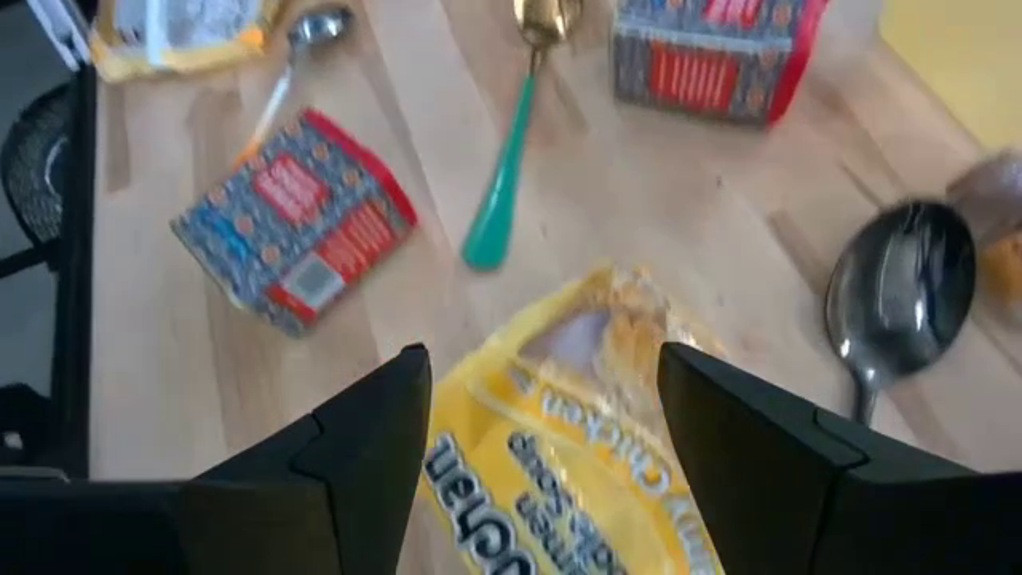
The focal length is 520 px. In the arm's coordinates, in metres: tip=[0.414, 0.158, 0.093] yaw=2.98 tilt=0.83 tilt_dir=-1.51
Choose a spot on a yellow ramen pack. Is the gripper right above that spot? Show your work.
Yellow ramen pack: pixel (569, 440)
Going straight down, the gripper lands at: (588, 426)
Gap right in the picture ≈ -0.005 m
Gap up in the picture ≈ -0.004 m
Picture right, in the arm's axes = (cos(yaw), sin(yaw)) = (cos(2.98), sin(2.98)) = (-0.987, 0.161)
Picture up, in the arm's axes = (-sin(yaw), cos(yaw)) = (-0.161, -0.987)
Move = gap right × picture right + gap up × picture up = -0.005 × (-0.987, 0.161) + (-0.004) × (-0.161, -0.987) = (0.006, 0.003) m
Target = tip + move = (0.414, 0.158) + (0.006, 0.003) = (0.420, 0.161) m
Length of the move = √(0.006² + 0.003²) = 0.007 m
Lined up (within 0.02 m)? 0.007 < 0.02, so yes
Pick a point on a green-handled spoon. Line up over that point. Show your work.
Green-handled spoon: pixel (510, 160)
Going straight down, the gripper lands at: (588, 426)
Gap right in the picture ≈ -0.032 m
Gap up in the picture ≈ 0.137 m
Picture right, in the arm's axes = (cos(yaw), sin(yaw)) = (cos(2.98), sin(2.98)) = (-0.987, 0.161)
Picture up, in the arm's axes = (-sin(yaw), cos(yaw)) = (-0.161, -0.987)
Move = gap right × picture right + gap up × picture up = -0.032 × (-0.987, 0.161) + 0.137 × (-0.161, -0.987) = (0.010, -0.140) m
Target = tip + move = (0.414, 0.158) + (0.010, -0.140) = (0.424, 0.018) m
Length of the move = √(0.010² + (-0.140)²) = 0.140 m
Lined up before moving (within 0.02 m)? 0.140 ≥ 0.02, so no
